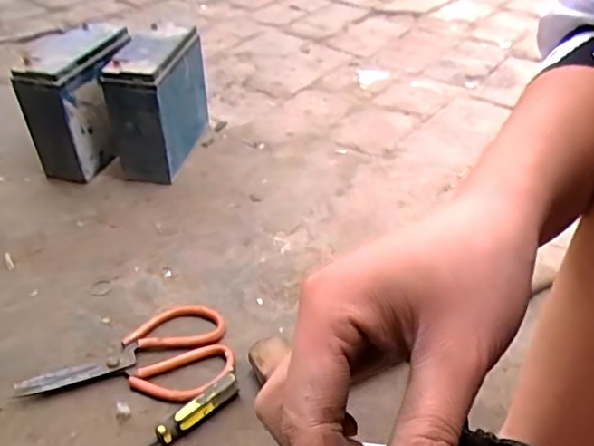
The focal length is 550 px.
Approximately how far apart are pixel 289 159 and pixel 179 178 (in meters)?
0.168

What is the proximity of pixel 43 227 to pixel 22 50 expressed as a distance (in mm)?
642

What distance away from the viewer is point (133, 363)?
21.38 inches

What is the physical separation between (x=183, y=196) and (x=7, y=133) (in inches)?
13.93

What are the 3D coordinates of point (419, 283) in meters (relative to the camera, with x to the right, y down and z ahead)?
(0.042, 0.021, 0.189)

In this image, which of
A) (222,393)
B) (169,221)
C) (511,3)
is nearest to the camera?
(222,393)

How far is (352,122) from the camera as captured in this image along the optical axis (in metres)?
0.900

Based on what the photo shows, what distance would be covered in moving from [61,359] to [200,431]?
16.8cm

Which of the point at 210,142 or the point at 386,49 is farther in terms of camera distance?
the point at 386,49

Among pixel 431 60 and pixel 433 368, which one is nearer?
pixel 433 368

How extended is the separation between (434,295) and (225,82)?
91.4cm

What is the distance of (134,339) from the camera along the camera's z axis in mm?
557

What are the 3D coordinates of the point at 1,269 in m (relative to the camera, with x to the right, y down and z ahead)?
(-0.355, 0.056, 0.660)

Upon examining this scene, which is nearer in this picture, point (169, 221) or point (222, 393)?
point (222, 393)

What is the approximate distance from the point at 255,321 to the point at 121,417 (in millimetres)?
163

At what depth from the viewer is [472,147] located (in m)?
0.856

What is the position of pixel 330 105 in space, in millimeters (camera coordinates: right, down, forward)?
(60, -206, 965)

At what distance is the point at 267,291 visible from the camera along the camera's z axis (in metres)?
0.622

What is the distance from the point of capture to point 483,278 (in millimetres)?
193

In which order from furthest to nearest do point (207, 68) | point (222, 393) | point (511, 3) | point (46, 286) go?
point (511, 3) > point (207, 68) > point (46, 286) > point (222, 393)

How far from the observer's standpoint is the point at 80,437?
0.490m

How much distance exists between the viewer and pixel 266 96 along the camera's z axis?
1.001m

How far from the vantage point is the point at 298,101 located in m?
0.976
